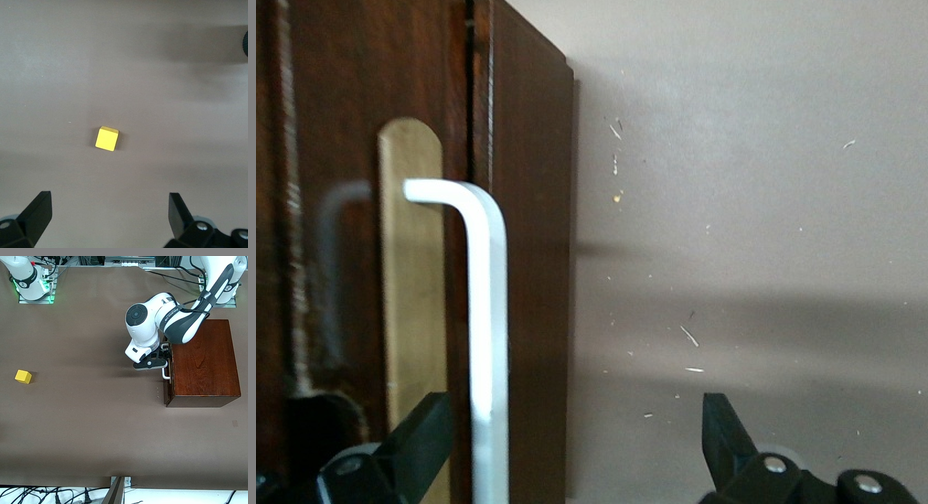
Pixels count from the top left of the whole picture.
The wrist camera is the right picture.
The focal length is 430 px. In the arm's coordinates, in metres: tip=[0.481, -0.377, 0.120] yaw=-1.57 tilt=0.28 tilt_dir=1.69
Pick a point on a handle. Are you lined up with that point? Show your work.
Handle: at (488, 328)
Spot straight below the gripper: (642, 313)
Error right in the image: about -0.020 m
Error up in the image: about 0.037 m (measured parallel to the ground, though from here the point appears below the landing spot)
Image right, in the arm's axes = (cos(yaw), sin(yaw)) = (cos(-1.57), sin(-1.57)) = (0.001, -1.000)
Image up, in the arm's axes = (-sin(yaw), cos(yaw)) = (1.000, 0.001)
Move = error right * image right + error up * image up = -0.020 * (0.001, -1.000) + 0.037 * (1.000, 0.001) = (0.037, 0.020) m
Target = tip + move = (0.481, -0.377) + (0.037, 0.020) = (0.518, -0.357) m
Length of the move = sqrt(0.037^2 + 0.020^2) = 0.042 m
Lined up (within 0.02 m)? 0.042 >= 0.02, so no
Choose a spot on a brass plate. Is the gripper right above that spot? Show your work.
Brass plate: at (414, 306)
Spot straight below the gripper: (642, 313)
Error right in the image: about -0.050 m
Error up in the image: about 0.043 m
Image right, in the arm's axes = (cos(yaw), sin(yaw)) = (cos(-1.57), sin(-1.57)) = (0.001, -1.000)
Image up, in the arm's axes = (-sin(yaw), cos(yaw)) = (1.000, 0.001)
Move = error right * image right + error up * image up = -0.050 * (0.001, -1.000) + 0.043 * (1.000, 0.001) = (0.043, 0.050) m
Target = tip + move = (0.481, -0.377) + (0.043, 0.050) = (0.524, -0.327) m
Length of the move = sqrt(0.043^2 + 0.050^2) = 0.066 m
Lined up (within 0.02 m)? 0.066 >= 0.02, so no
